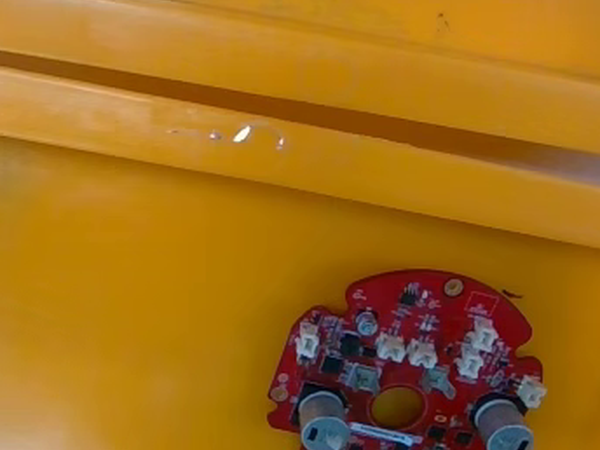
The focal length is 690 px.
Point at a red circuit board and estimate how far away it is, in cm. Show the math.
Position in the image: (445, 311)
Endpoints: (289, 333), (475, 404)
Size in the image = sqrt((475 - 289)^2 + (404 - 333)^2) = 199 px
Real size: about 7.1 cm
Depth = focal length * real size / size in the image = 690 * 7.1 / 199 = 24.6 cm
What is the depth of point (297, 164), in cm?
15.7
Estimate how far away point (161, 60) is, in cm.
15.0
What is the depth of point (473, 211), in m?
0.163
